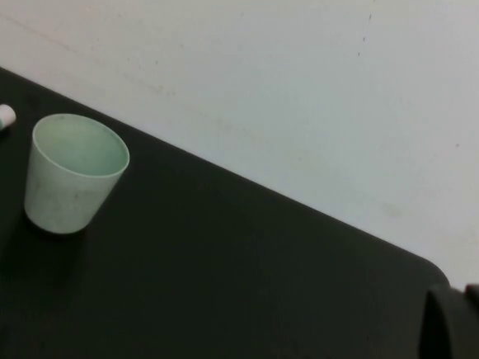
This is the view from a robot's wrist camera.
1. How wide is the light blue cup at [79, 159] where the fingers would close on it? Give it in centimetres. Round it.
7
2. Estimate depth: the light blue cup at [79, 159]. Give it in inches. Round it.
18
